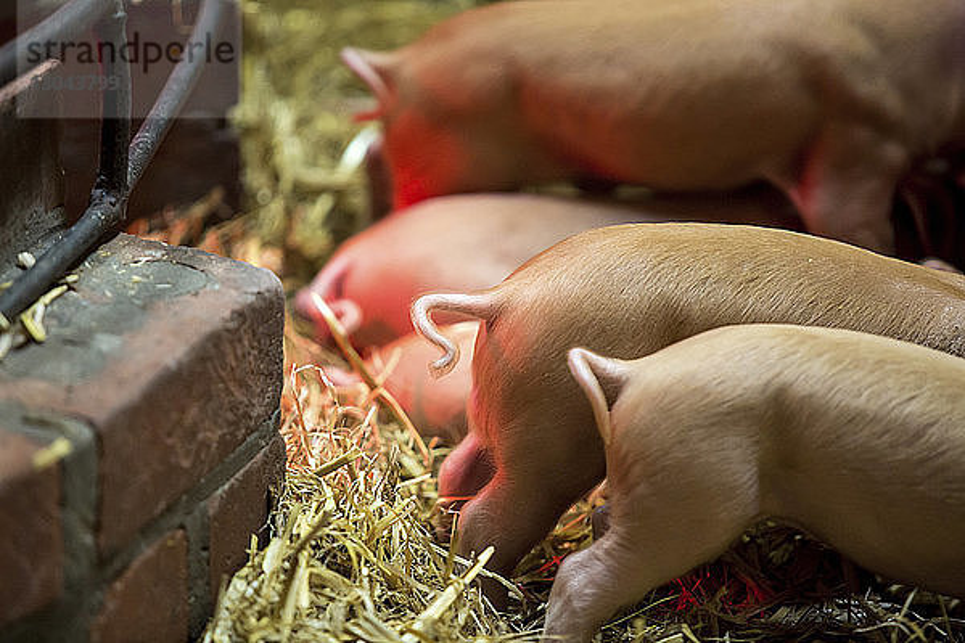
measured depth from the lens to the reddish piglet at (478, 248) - 48 in
